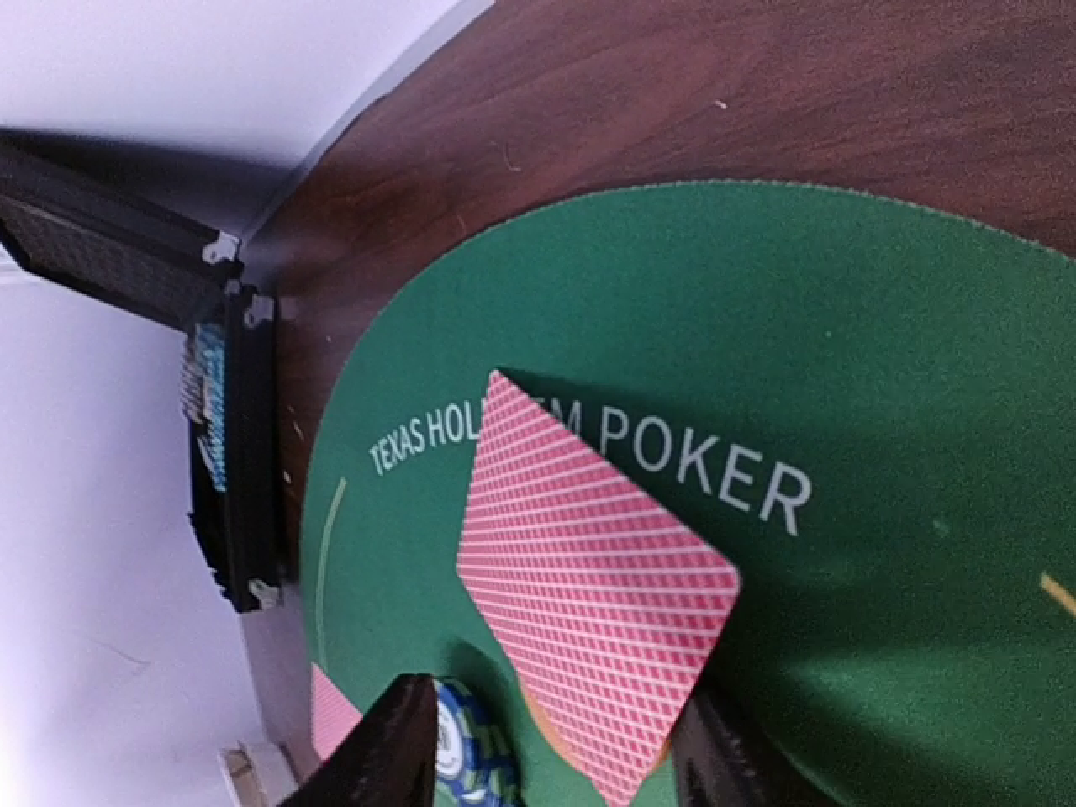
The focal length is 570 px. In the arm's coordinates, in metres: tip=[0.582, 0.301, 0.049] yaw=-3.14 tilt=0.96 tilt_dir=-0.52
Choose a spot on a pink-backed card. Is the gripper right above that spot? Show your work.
Pink-backed card: pixel (602, 597)
Where the gripper would land: (604, 684)
Error right in the picture ≈ -0.002 m
Error up in the picture ≈ 0.017 m
Picture right, in the arm's axes = (cos(yaw), sin(yaw)) = (cos(-3.14), sin(-3.14)) = (-1.000, -0.002)
Picture up, in the arm's axes = (-sin(yaw), cos(yaw)) = (0.002, -1.000)
Move = error right × picture right + error up × picture up = -0.002 × (-1.000, -0.002) + 0.017 × (0.002, -1.000) = (0.002, -0.017) m
Goal = tip + move = (0.582, 0.301) + (0.002, -0.017) = (0.584, 0.284) m
Length of the move = √(0.002² + (-0.017)²) = 0.017 m
Lined up (within 0.02 m)? 0.017 < 0.02, so yes
